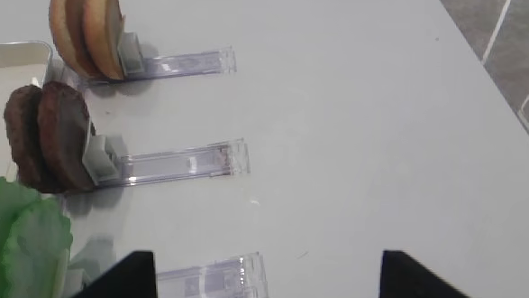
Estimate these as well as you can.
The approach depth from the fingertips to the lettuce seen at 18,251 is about 117 mm.
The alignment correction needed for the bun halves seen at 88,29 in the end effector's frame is 167 mm left and 53 mm up.
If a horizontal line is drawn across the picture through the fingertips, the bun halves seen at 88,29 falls above it.
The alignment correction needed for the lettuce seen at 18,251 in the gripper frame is 140 mm left and 57 mm down.
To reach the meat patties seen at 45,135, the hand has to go left.
